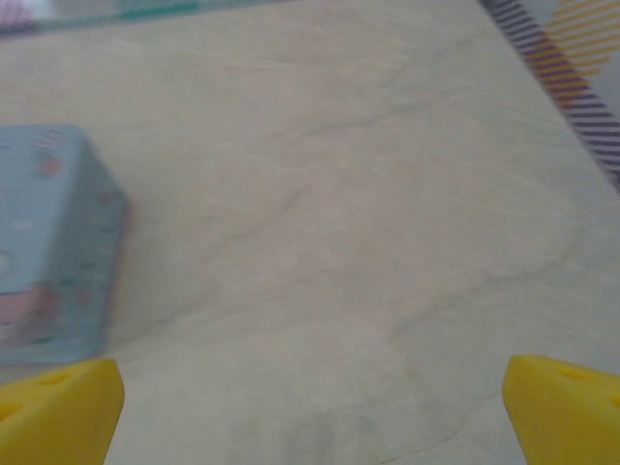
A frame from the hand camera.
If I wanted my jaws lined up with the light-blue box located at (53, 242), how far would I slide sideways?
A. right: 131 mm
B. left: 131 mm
B. left: 131 mm
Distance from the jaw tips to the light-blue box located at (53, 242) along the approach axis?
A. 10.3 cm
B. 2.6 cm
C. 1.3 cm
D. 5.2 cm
A. 10.3 cm
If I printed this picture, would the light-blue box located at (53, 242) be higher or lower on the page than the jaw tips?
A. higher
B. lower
A. higher
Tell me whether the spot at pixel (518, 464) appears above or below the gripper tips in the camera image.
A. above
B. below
B. below
